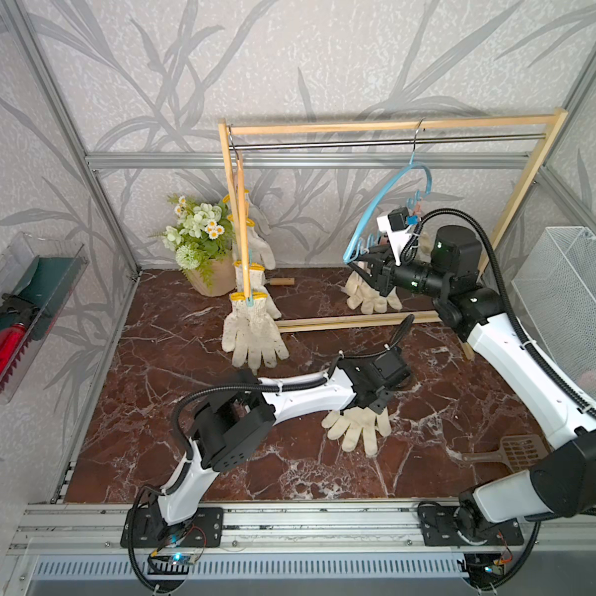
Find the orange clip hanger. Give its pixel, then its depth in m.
(242, 182), 0.659 m
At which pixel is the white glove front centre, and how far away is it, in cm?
(257, 245), 89.9 cm
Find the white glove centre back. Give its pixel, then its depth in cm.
(254, 212), 97.6 cm
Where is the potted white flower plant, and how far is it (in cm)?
(199, 235), 89.1 cm
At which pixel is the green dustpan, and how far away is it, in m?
(48, 283), 0.764 m
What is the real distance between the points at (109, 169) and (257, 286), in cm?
56.9
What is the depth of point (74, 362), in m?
0.948
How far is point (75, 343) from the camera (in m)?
0.947
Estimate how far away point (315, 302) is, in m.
1.150
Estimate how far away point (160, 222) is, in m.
1.133
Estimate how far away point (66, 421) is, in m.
0.913
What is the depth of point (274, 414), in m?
0.506
